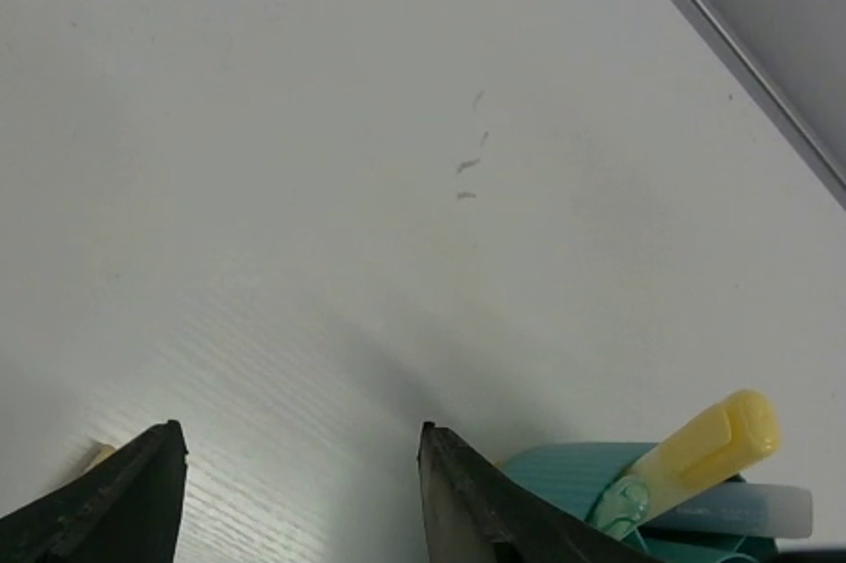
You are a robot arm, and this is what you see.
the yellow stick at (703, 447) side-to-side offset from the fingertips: Right: 13.4 cm.
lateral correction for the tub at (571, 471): Right.
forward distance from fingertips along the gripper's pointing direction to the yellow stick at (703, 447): 5.3 cm.
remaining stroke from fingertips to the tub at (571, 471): 8.0 cm.
